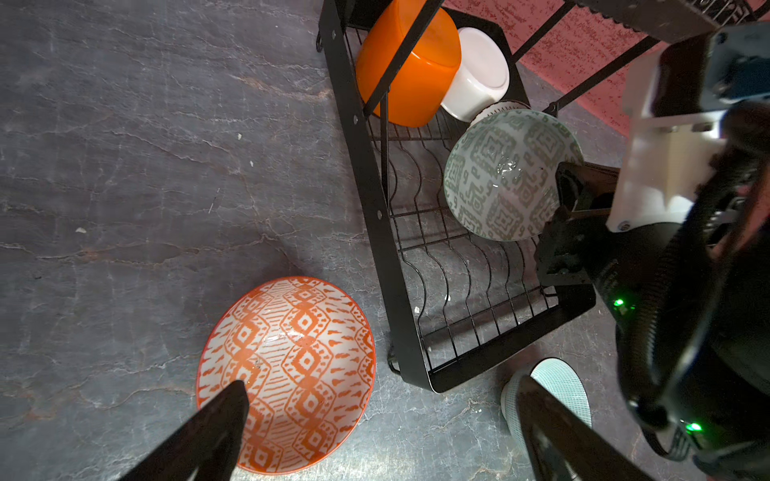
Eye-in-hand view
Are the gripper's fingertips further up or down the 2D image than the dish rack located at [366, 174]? down
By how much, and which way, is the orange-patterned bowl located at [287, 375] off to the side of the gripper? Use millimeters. 76 mm to the left
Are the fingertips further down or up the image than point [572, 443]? up
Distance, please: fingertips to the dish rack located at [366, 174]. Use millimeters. 207 mm
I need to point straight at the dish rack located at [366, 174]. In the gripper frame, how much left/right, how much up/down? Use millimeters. 12 mm to the left, 20 mm up
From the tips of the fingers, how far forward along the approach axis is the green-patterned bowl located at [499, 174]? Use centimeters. 23.0 cm
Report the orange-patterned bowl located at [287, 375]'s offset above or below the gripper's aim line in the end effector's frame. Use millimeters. 107 mm down
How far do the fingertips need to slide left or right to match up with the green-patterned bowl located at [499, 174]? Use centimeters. 13.3 cm to the right
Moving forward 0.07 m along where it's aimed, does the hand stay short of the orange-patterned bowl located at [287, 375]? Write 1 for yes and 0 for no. 1
